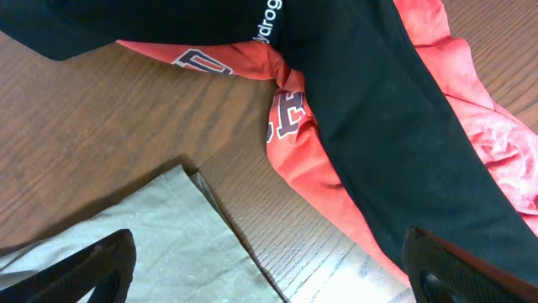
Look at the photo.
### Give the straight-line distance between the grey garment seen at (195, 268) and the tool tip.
0.182 meters.

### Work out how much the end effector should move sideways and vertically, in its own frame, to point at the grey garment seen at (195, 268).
0.066 meters left / 0.130 meters down.

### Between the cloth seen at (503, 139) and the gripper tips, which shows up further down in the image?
The gripper tips.

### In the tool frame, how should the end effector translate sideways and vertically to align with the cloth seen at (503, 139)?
0.217 meters right / 0.023 meters down.

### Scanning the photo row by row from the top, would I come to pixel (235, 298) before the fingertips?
No.

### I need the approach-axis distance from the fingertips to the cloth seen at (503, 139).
0.161 meters.

